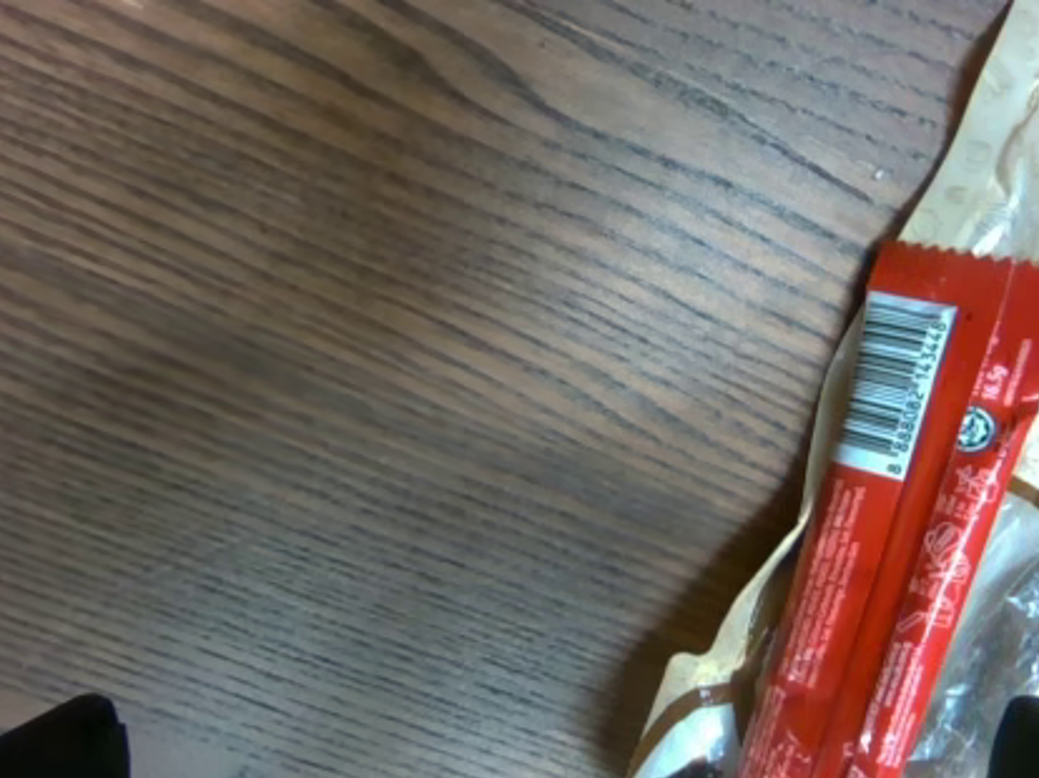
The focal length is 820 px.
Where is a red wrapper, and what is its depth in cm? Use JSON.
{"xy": [831, 741], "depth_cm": 15.2}
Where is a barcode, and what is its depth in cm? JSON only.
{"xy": [909, 325], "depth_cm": 14.8}
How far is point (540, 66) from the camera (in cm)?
14.5
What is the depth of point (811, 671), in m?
0.155
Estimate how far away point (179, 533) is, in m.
0.164
